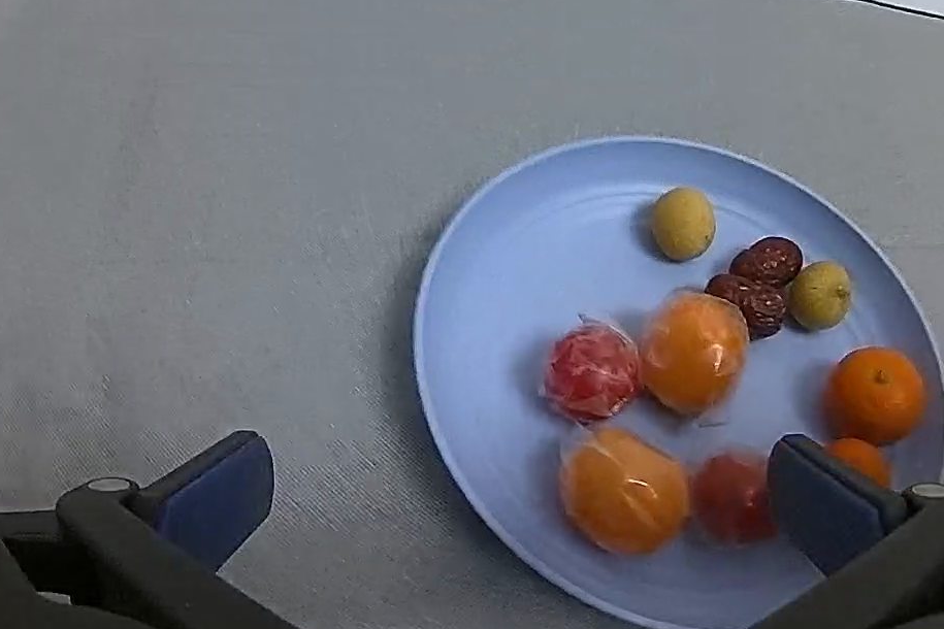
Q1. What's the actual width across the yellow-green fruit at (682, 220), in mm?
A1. 26 millimetres

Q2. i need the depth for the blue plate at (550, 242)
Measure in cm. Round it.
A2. 30 centimetres

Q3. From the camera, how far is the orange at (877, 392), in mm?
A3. 248 millimetres

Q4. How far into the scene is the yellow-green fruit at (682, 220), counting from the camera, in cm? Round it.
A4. 30 centimetres

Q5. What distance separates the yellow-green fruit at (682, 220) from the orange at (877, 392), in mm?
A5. 100 millimetres

